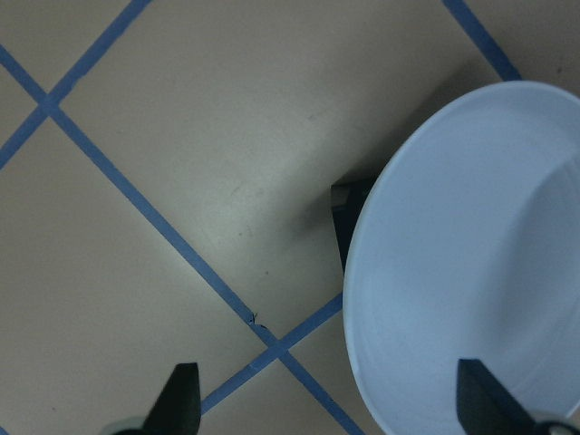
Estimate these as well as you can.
required lateral move for the blue plate at 471,263 ... Right.
the blue plate at 471,263 vert. offset from the gripper axis, wrist cam ... Up 2.0 centimeters.
fingertip plane to the blue plate at 471,263 ... 9.8 centimeters.
